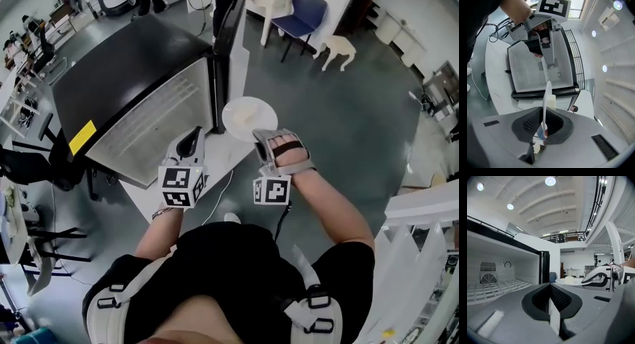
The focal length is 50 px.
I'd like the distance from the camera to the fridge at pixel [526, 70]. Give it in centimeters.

It's roughly 48.4 centimeters from the lens.

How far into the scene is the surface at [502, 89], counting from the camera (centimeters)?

The surface at [502, 89] sits about 25.0 centimeters away.

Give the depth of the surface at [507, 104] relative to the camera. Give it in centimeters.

Somewhere near 27.0 centimeters.

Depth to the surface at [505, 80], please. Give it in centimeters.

That's 28.6 centimeters.

